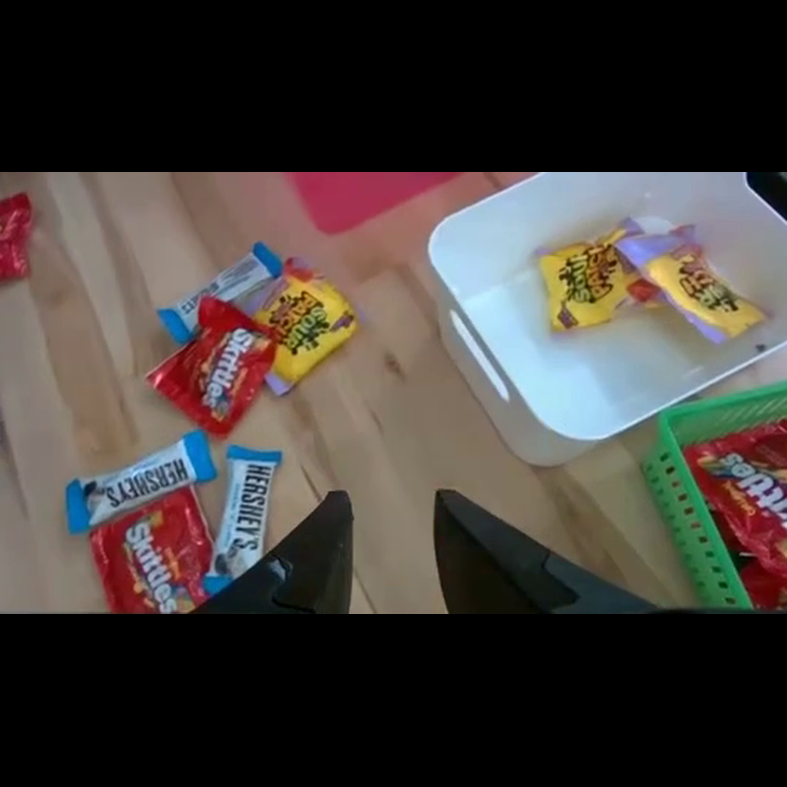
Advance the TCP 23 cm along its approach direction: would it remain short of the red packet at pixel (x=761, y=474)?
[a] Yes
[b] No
b

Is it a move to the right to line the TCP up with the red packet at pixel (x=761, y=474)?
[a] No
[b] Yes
b

